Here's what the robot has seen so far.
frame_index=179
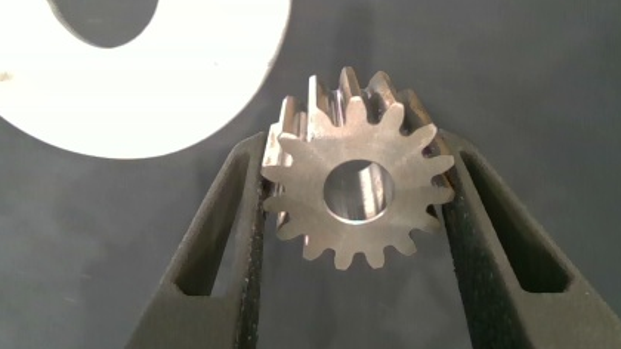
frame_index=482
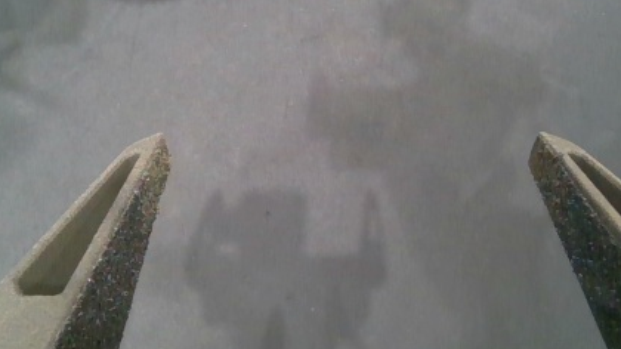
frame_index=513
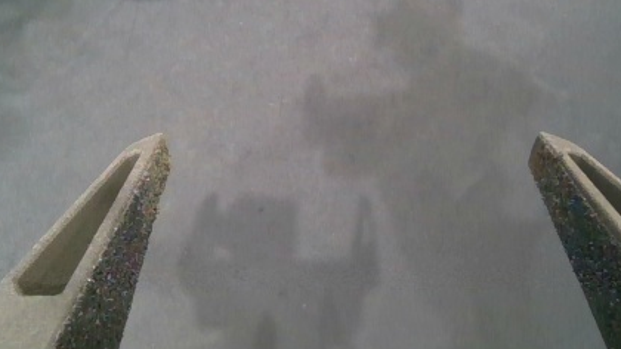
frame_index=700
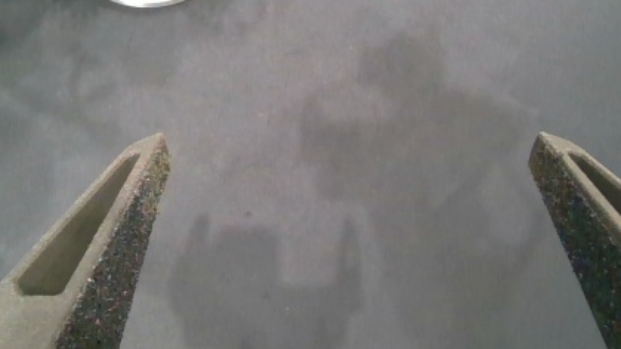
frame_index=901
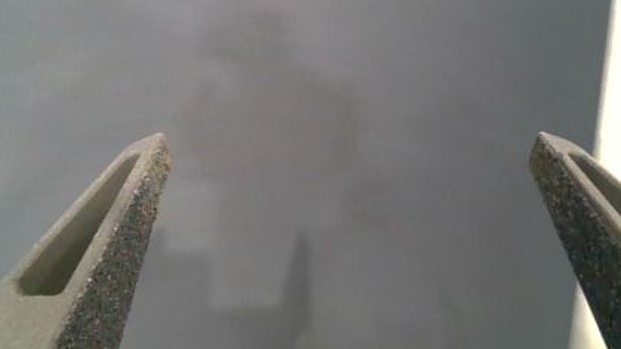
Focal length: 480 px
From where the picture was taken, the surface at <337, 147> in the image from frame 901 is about 36.3cm away.
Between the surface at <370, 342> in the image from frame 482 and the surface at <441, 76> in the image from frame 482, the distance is 18.7cm.
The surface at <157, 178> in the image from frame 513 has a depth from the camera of 12.0cm.
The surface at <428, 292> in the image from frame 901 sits 37.1cm from the camera.
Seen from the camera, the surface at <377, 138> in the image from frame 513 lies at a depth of 33.0cm.
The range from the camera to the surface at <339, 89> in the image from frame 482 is 32.5cm.
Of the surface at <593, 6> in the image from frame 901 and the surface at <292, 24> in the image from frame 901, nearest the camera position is the surface at <292, 24> in the image from frame 901.
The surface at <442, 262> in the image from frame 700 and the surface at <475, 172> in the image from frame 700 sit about 7.1cm from each other.
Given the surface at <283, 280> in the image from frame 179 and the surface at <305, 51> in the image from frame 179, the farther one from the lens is the surface at <283, 280> in the image from frame 179.
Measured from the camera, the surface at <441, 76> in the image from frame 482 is 33.0cm away.
